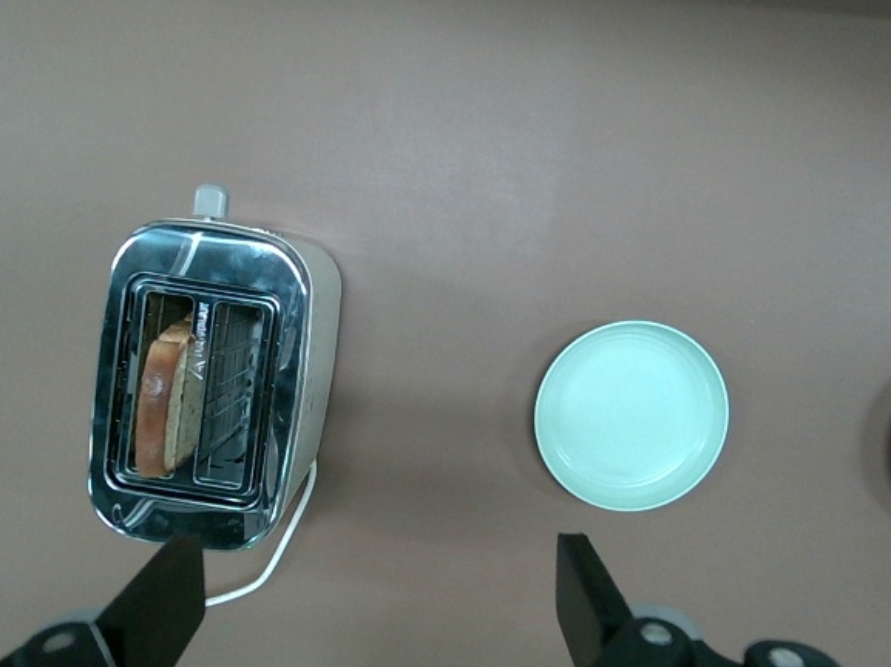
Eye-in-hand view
lateral/vertical alignment correction for the toaster
Answer:
left 115 mm, up 55 mm
Forward distance along the gripper's pointing direction, fingertips to the toaster?
Answer:
277 mm
